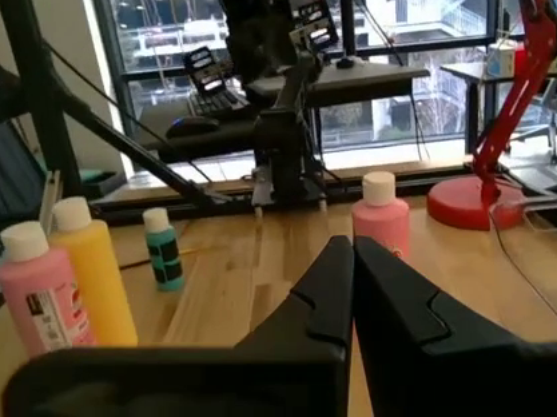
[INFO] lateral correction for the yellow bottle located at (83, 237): Left 21.3 cm
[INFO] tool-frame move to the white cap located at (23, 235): Left 23.2 cm; down 10.0 cm; forward 19.3 cm
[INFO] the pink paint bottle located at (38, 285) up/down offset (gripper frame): Down 13.6 cm
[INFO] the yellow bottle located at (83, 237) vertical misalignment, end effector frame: Down 12.4 cm
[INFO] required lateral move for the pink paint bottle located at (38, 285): Left
